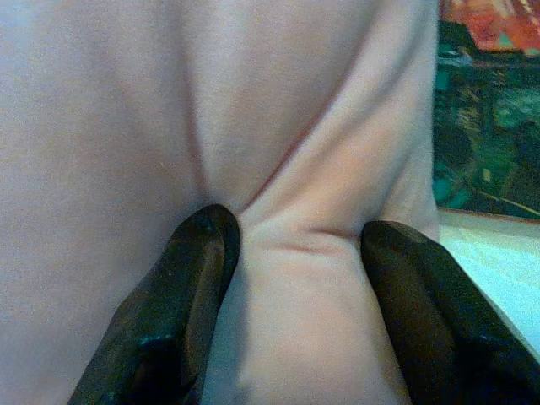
### Which has more distance from the camera: point (116,54) or point (332,171)? Tell me briefly.
Point (332,171) sits farther back.

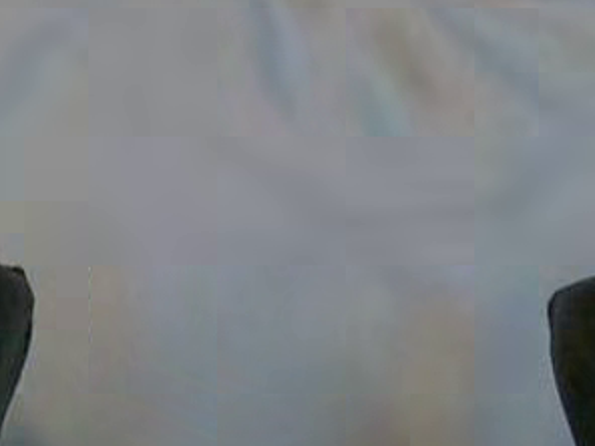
### Which has more distance from the camera: point (473,280) or point (117,21)? Tell me briefly.
Point (117,21) sits farther back.

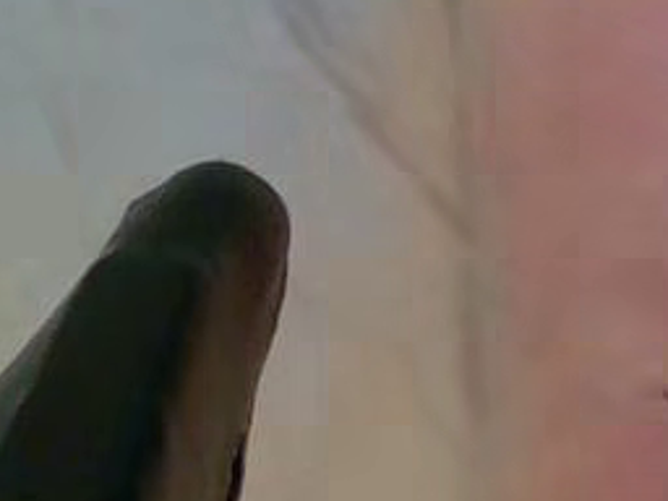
### Which has more distance from the camera: point (431,374) or point (275,306)? Tell me briefly.
Point (431,374) sits farther back.

